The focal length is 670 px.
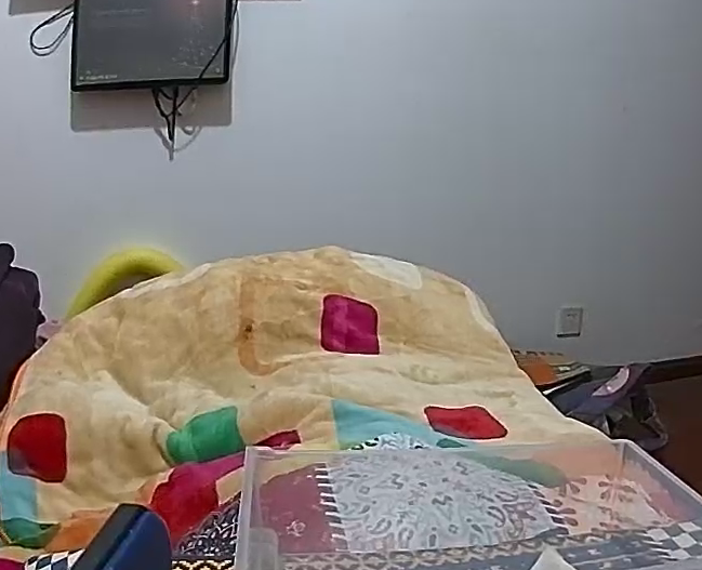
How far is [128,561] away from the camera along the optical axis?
94 mm

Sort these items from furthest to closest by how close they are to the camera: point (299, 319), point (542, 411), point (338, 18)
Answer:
point (338, 18) > point (299, 319) > point (542, 411)

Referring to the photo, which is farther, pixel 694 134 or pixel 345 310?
pixel 694 134

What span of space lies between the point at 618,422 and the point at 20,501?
1.47 m

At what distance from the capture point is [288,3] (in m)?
1.58

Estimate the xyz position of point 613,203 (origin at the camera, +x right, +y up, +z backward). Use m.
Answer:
(0.803, 0.259, -1.929)

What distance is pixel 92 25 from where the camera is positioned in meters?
1.42

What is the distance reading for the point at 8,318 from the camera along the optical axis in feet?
3.01

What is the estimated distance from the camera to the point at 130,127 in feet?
5.15

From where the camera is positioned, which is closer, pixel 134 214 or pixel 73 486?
pixel 73 486

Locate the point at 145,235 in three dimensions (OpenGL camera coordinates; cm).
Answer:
(-52.8, 12.9, -164.6)

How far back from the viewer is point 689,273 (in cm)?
206.3

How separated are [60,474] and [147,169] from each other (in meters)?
1.05

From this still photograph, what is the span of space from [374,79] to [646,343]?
49.62 inches

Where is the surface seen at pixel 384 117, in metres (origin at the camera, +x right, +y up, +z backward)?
(0.081, 0.440, -1.711)

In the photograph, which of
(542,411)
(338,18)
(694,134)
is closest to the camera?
(542,411)

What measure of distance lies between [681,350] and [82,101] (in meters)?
2.06

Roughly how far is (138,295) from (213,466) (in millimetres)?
410

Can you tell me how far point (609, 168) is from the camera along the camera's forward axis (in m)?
1.90

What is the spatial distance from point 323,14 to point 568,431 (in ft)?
4.23

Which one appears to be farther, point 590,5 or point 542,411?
point 590,5

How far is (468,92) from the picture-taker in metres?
1.74

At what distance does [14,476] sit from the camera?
2.210 ft
